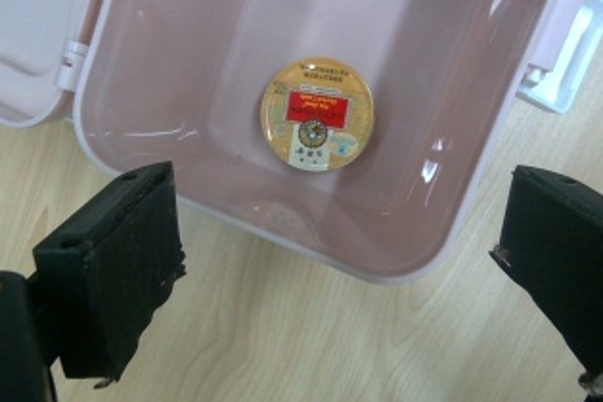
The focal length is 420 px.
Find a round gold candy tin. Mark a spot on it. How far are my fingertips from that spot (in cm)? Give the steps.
Where the fingertips would meet: pixel (338, 202), depth: about 11.4 cm
Round gold candy tin: pixel (318, 98), depth: about 25.8 cm
Forward = object depth - fingertip depth = 25.8 - 11.4 = 14.4 cm
Right of the fingertips: about 0.0 cm
Down from the fingertips: about -5.5 cm
Distance = sqrt(forward^2 + right^2 + down^2) = sqrt(14.4^2 + 0.0^2 + (-5.5)^2) = 15.4 cm
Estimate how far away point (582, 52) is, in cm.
15.7
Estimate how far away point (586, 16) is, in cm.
15.7
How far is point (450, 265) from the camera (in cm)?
27.7
